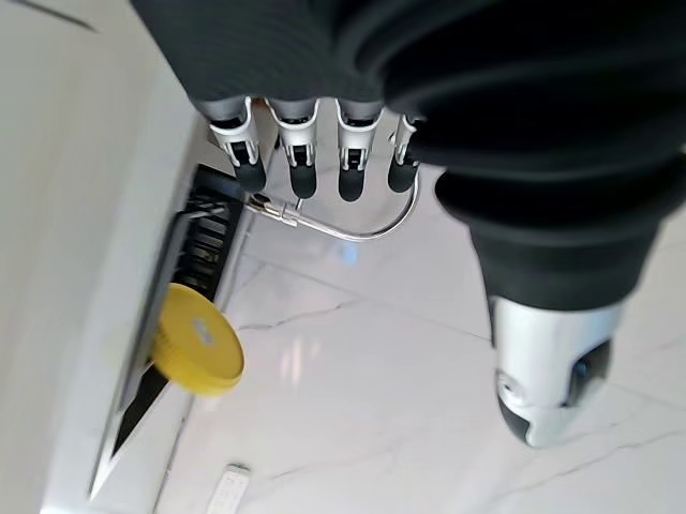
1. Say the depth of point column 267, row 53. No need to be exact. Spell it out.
seventy-one millimetres
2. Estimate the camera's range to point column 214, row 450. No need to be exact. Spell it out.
eight hundred sixty-six millimetres
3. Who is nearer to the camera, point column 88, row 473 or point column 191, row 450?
point column 88, row 473
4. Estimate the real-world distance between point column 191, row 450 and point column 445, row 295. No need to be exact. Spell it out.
seven hundred fifty-four millimetres
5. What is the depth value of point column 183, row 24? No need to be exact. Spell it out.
sixty-eight millimetres
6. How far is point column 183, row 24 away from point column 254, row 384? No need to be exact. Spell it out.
eight hundred fifty-one millimetres
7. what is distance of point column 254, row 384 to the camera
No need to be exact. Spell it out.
eight hundred thirty millimetres
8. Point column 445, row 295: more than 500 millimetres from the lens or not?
yes
